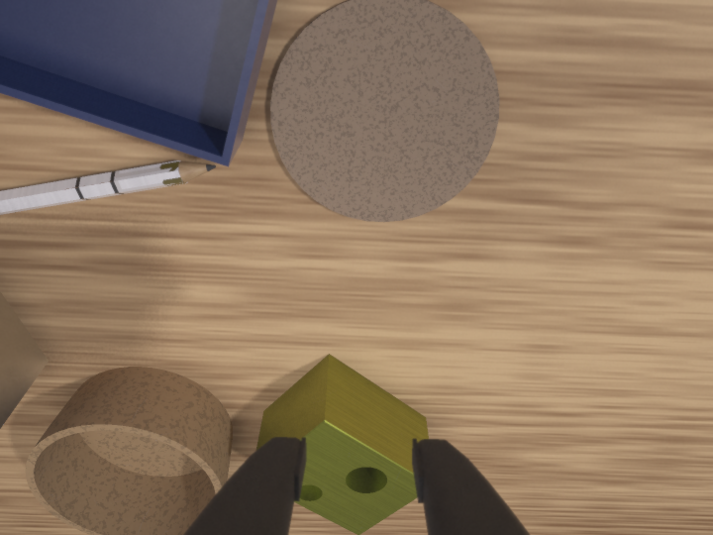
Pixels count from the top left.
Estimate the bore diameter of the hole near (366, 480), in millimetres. About 21 mm.
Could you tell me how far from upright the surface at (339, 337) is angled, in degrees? About 90°.
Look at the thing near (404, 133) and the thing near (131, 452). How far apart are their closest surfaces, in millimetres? About 130 mm.
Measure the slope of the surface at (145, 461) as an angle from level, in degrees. About 0°.
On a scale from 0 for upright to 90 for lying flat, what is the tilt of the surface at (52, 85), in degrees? About 0°.
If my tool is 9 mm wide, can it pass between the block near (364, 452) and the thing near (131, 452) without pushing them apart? Yes.
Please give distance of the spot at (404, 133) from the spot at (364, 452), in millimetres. About 148 mm.
